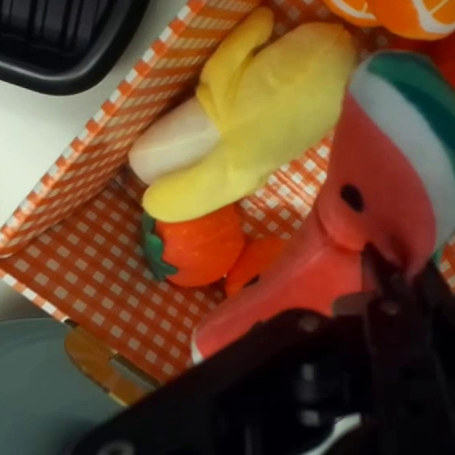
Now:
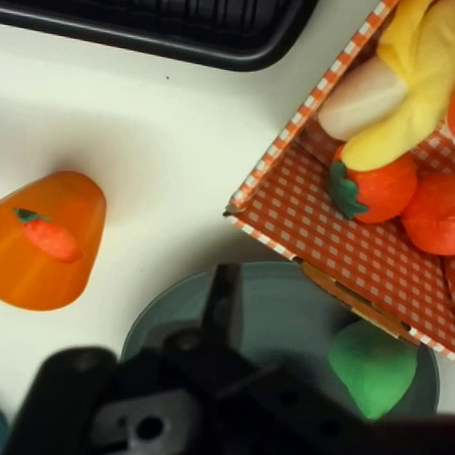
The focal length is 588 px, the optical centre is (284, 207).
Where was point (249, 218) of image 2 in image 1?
[14, 267]
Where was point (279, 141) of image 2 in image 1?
[46, 176]
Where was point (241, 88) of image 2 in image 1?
[58, 114]
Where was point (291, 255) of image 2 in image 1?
[64, 317]
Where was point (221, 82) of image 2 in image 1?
[35, 105]
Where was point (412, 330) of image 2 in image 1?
hidden
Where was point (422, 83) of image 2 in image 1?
[237, 130]
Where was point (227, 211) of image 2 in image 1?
out of view
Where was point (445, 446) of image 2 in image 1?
on the gripper
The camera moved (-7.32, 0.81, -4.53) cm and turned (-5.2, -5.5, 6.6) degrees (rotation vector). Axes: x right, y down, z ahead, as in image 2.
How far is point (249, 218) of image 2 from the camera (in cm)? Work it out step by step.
Same point in image 1: (14, 267)
Lens distortion: small
Without the rotation = (14, 267) rotated by (5.2, 5.5, -6.6) degrees = (86, 238)
Shift in x = 86 - 249 = -163 px
Pixels from centre = 86 - 284 = -198 px
Depth = (focal length × move right - pixels from centre × move ahead) / shift = (588 × (-7.32) - (-198) × (-4.53)) / (-163) = (-4304.16 - 896.94) / (-163) = -5201.1 / (-163) = 31.9 cm
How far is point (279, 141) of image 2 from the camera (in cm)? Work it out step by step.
Same point in image 1: (46, 176)
Lens distortion: small
Without the rotation = (46, 176) rotated by (5.2, 5.5, -6.6) degrees = (103, 148)
Shift in x = 103 - 279 = -176 px
Pixels from centre = 103 - 284 = -181 px
Depth = (focal length × move right - pixels from centre × move ahead) / shift = (588 × (-7.32) - (-181) × (-4.53)) / (-176) = (-4304.16 - 819.93) / (-176) = -5124.09 / (-176) = 29.1 cm
